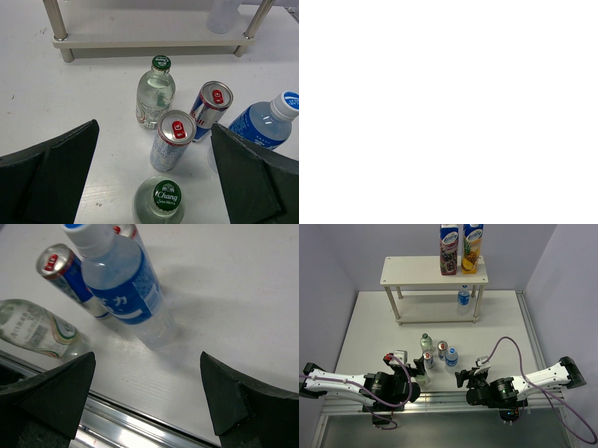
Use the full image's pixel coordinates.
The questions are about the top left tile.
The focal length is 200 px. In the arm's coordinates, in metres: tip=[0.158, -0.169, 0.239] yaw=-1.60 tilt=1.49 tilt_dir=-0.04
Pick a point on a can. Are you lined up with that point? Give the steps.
Can: at (173, 138)
Going straight down, the gripper lands at: (135, 190)
Gap right in the image ≈ 0.037 m
Gap up in the image ≈ 0.040 m
Image right, in the arm's axes = (cos(yaw), sin(yaw)) = (cos(-1.60), sin(-1.60)) = (-0.029, -1.000)
Image up, in the arm's axes = (-sin(yaw), cos(yaw)) = (1.000, -0.029)
Move = gap right · image right + gap up · image up = 0.037 · (-0.029, -1.000) + 0.040 · (1.000, -0.029) = (0.039, -0.038) m
Target = tip + move = (0.158, -0.169) + (0.039, -0.038) = (0.197, -0.207) m
Distance to move = √(0.039² + (-0.038)²) = 0.054 m
Lined up (within 0.02 m)? 0.054 ≥ 0.02, so no
